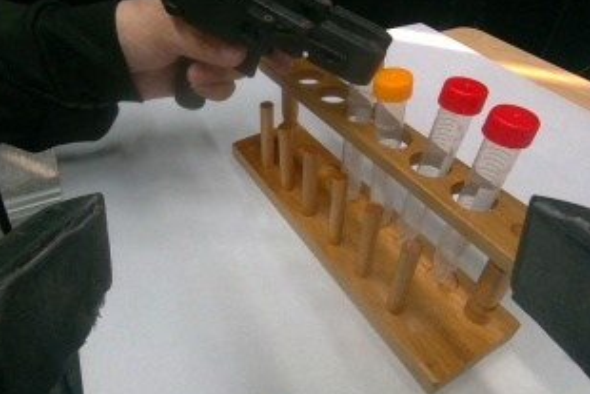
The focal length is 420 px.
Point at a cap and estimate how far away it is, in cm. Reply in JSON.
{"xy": [511, 126], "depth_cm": 17.6}
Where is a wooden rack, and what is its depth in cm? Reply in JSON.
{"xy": [444, 324], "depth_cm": 23.4}
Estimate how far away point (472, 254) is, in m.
0.290
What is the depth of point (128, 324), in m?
0.256
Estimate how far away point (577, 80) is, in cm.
50.2
